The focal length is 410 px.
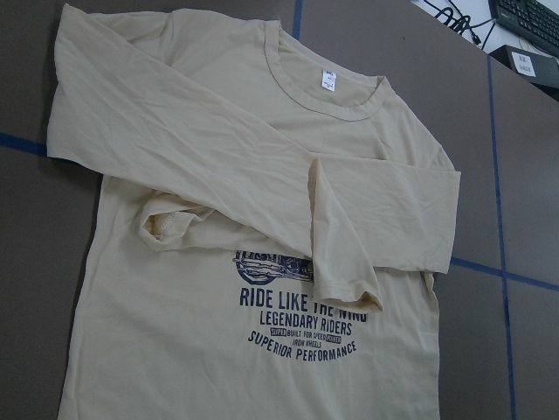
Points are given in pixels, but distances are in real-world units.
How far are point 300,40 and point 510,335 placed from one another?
1.648 ft

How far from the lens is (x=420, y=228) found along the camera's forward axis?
526 mm

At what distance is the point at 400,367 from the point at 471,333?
14.4cm

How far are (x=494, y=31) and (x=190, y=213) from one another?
38.32 inches

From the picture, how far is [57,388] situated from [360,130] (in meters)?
0.413

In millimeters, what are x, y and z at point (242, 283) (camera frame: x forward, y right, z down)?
(385, -36, 68)

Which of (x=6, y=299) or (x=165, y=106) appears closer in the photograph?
(x=6, y=299)

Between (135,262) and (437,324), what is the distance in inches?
14.61

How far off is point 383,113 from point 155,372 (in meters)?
0.415

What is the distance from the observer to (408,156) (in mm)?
555

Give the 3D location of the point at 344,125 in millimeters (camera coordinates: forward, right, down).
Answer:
(501, 80, -107)

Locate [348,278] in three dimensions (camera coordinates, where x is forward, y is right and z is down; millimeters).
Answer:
(441, 75, 72)

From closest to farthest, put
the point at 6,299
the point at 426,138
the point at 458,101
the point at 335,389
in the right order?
the point at 6,299
the point at 335,389
the point at 426,138
the point at 458,101

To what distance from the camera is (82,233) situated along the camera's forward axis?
1.058 ft

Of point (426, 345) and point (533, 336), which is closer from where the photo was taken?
point (426, 345)

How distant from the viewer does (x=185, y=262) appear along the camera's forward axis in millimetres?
361

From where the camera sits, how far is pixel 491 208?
0.632 metres

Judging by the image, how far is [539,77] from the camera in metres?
0.910

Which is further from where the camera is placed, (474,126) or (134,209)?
(474,126)

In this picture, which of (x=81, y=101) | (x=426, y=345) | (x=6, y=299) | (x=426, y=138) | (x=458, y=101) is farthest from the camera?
(x=458, y=101)

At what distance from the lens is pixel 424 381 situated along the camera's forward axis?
47.4cm

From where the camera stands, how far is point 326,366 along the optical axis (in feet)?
1.349

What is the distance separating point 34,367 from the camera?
286 millimetres
